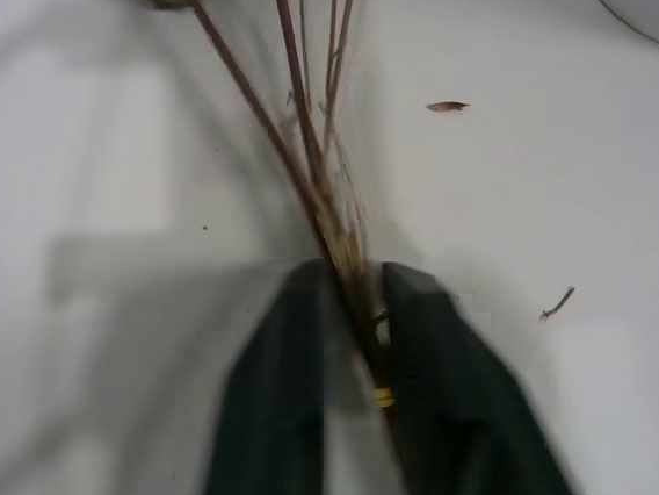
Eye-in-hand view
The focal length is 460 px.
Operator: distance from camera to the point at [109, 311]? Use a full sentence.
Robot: The distance from the camera to the point at [109, 311] is 10.0cm.
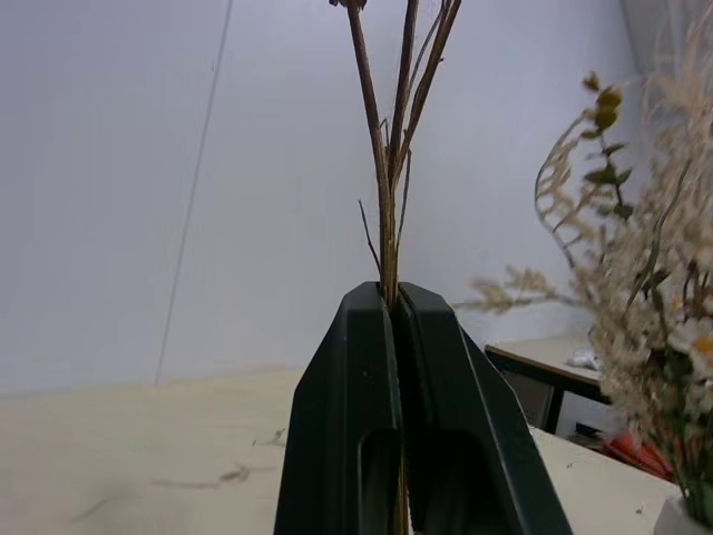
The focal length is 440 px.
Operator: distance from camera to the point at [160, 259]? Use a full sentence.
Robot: The distance from the camera to the point at [160, 259] is 57.1cm.
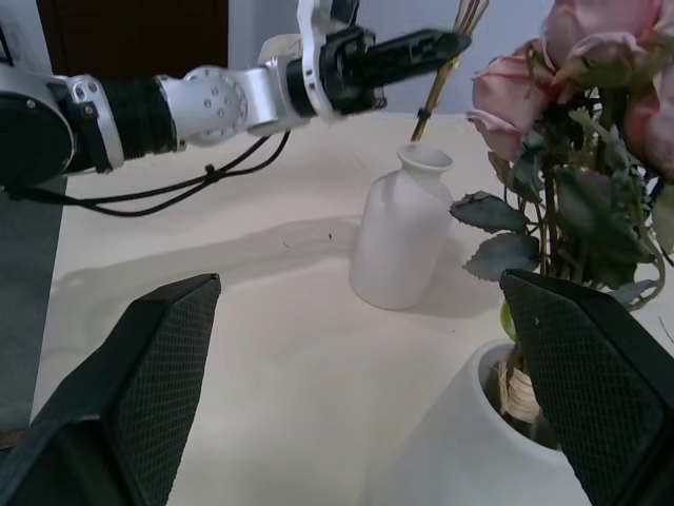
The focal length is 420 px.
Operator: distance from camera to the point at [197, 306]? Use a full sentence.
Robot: The distance from the camera to the point at [197, 306] is 8.5cm.
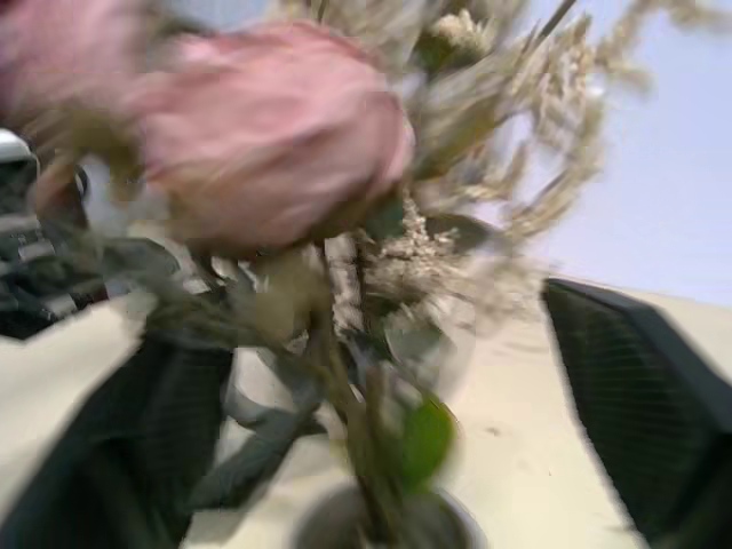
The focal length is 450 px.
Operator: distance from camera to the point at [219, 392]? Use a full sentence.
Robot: The distance from the camera to the point at [219, 392] is 8.0cm.
